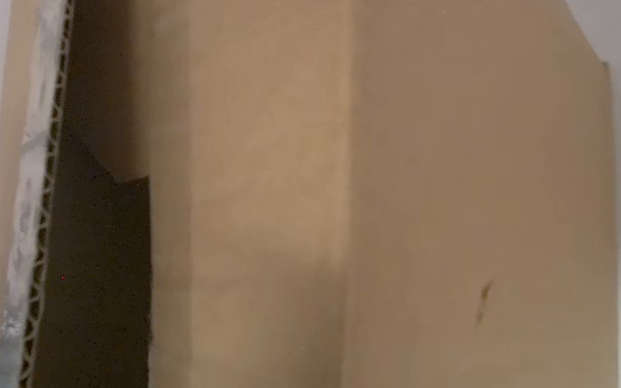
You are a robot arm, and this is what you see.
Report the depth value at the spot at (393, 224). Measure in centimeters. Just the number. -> 7.4
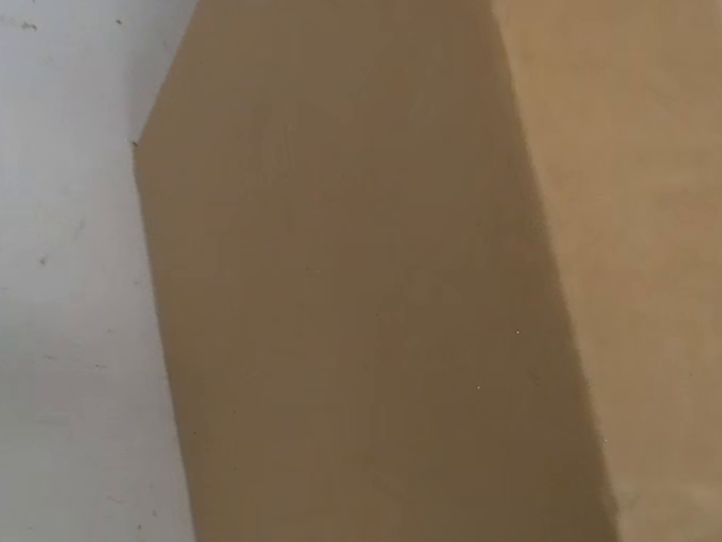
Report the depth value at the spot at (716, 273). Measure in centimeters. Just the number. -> 10.4
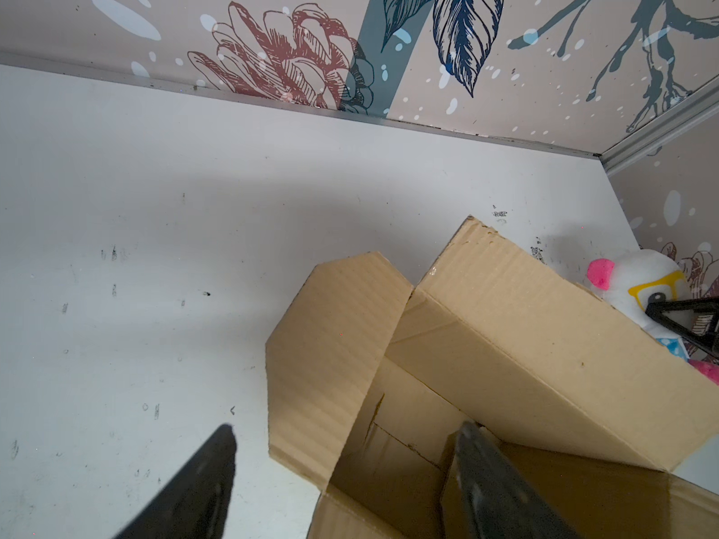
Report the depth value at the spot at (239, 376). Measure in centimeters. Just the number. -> 30.3
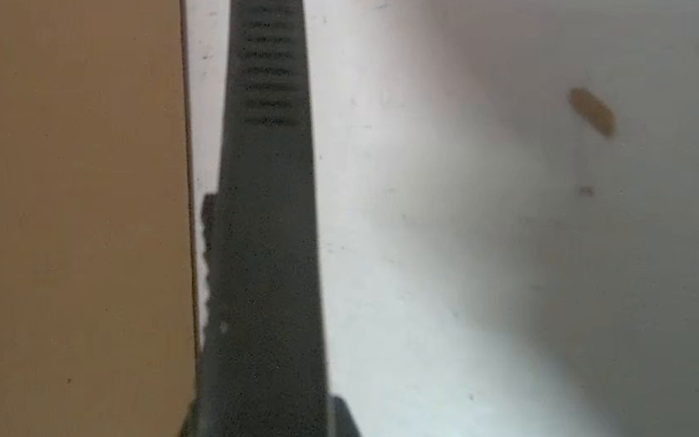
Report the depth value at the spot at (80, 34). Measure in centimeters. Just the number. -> 18.1
